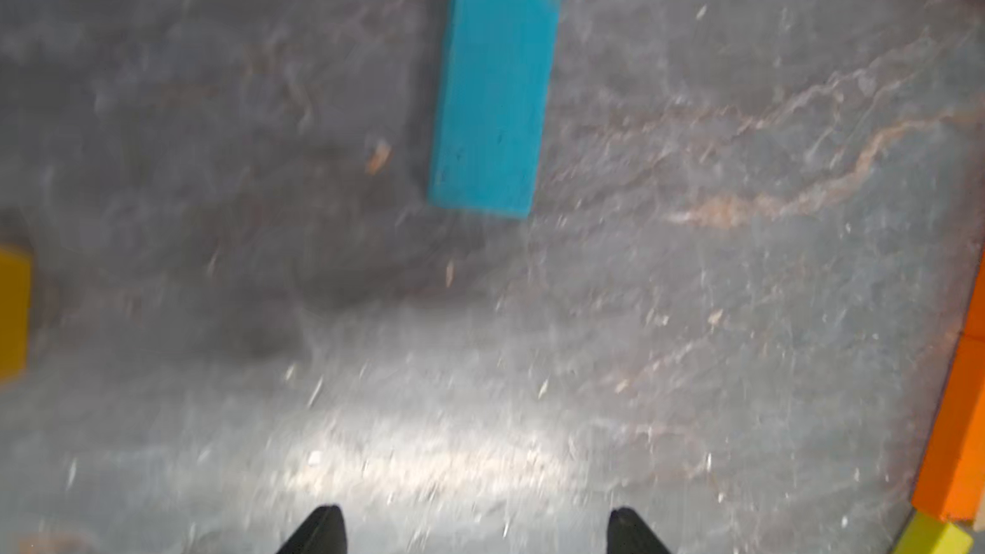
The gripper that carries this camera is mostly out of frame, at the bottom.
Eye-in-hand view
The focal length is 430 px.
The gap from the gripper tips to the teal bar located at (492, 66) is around 110 mm.
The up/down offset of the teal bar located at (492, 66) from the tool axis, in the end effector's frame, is 87 mm up.
